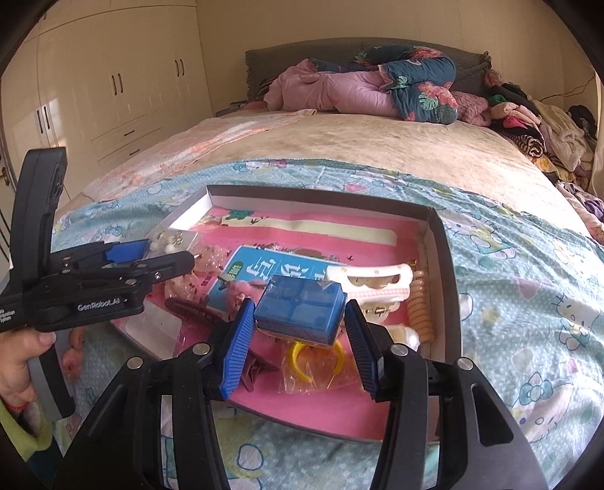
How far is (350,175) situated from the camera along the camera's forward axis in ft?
1.220

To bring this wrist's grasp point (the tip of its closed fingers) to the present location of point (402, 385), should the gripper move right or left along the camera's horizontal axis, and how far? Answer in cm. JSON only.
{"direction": "right", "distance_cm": 3.0}

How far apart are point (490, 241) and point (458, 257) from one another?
0.229 ft

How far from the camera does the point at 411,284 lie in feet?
0.549

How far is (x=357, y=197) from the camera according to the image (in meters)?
0.249

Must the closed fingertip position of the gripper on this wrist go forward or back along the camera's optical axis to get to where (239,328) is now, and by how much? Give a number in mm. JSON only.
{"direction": "back", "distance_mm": 37}

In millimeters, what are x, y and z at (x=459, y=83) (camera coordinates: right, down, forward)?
(1150, -1183, 1041)

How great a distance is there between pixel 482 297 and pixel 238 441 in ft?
0.744

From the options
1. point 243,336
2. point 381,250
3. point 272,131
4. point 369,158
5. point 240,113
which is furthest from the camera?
point 240,113

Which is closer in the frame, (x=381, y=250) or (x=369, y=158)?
(x=381, y=250)

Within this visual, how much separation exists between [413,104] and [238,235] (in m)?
1.003

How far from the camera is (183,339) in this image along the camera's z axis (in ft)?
0.491

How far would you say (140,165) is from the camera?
2.302 feet

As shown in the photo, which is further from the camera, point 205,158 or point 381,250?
point 205,158

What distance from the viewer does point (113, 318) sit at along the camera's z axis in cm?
9.2

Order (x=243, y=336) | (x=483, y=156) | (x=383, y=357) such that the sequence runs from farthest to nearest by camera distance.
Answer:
(x=483, y=156), (x=243, y=336), (x=383, y=357)

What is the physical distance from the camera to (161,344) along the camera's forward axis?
0.149m

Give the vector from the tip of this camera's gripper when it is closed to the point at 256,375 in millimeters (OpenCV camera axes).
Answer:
(-31, 51, 10)

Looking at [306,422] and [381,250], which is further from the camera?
[381,250]

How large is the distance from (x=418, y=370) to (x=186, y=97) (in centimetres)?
289.1

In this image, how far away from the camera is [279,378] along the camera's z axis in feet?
0.454

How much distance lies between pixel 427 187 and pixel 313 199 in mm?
200

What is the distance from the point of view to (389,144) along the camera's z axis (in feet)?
1.652

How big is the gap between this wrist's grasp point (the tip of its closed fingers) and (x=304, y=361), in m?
0.044

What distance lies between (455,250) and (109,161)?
2.375 metres

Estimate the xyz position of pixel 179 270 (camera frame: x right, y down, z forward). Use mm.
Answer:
(-89, 17, 154)

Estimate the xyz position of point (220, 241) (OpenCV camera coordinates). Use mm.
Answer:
(-91, -8, 258)
